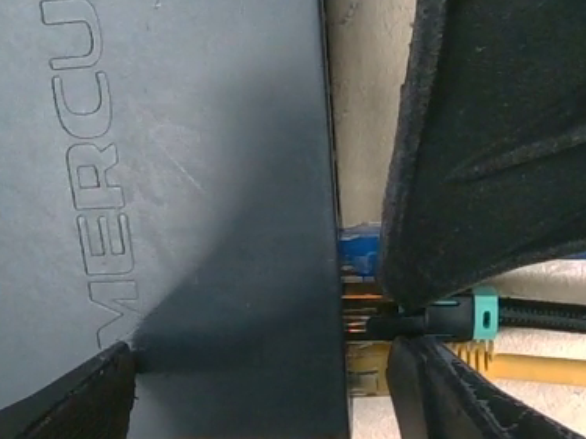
Q1. which one closer to camera, pixel (x=166, y=296) or pixel (x=543, y=196)?
A1. pixel (x=543, y=196)

Q2. If I'm looking through this camera, how far away is pixel (x=178, y=344) (inches)? Round it. Digits only.
A2. 6

Q3. Length of the straight line joining pixel (x=543, y=196) and pixel (x=166, y=296) (inches)? Round it. Digits only.
A3. 3

Q4. Tell me the distance from the viewpoint to pixel (x=360, y=239). Report lengths in inches. Round it. Digits only.
A4. 6

Q5. Work out how far pixel (x=314, y=297) is from the camera's viewpoint. Report lengths in inches. Round it. Digits only.
A5. 6

Q6. How far away does pixel (x=222, y=133) sit from the point where this was shot (inches)? Round it. Digits only.
A6. 5

Q7. What is the distance between the camera and pixel (x=96, y=33) (inches)? Round it. Digits only.
A7. 5

